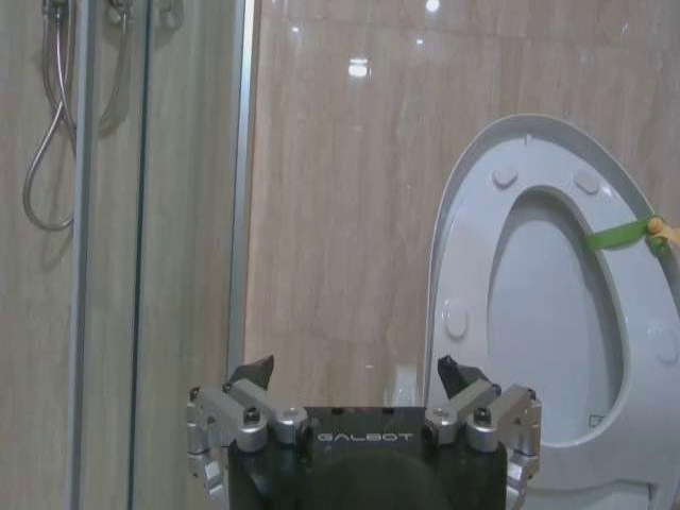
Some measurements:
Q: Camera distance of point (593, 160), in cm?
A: 57.4 centimeters from the camera.
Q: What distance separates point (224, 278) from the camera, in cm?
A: Looks like 82.7 centimeters.
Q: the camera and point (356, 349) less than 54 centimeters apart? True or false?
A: False.
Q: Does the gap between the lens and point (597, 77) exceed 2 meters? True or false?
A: False.
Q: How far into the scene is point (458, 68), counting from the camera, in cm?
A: Depth: 84.5 centimeters.
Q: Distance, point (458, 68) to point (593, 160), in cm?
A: It comes to 38.0 centimeters.
